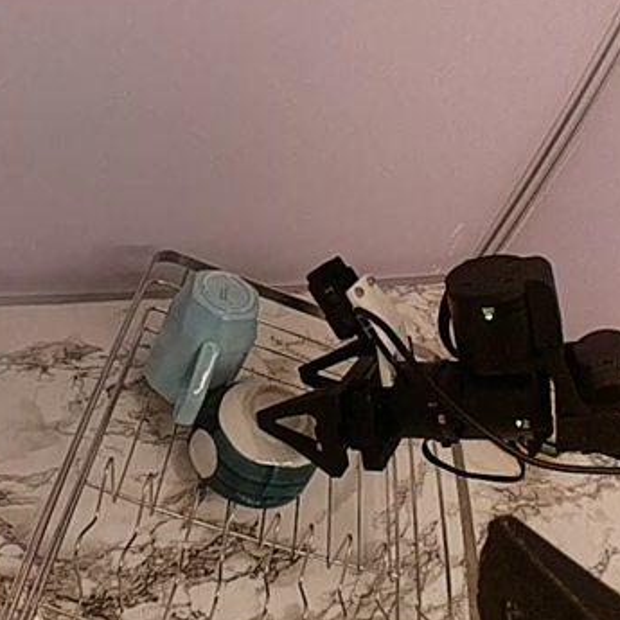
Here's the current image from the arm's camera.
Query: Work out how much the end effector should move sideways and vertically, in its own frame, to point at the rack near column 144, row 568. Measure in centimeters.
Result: left by 6.1 centimetres, down by 31.0 centimetres
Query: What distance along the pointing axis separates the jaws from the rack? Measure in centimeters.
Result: 21.5 centimetres
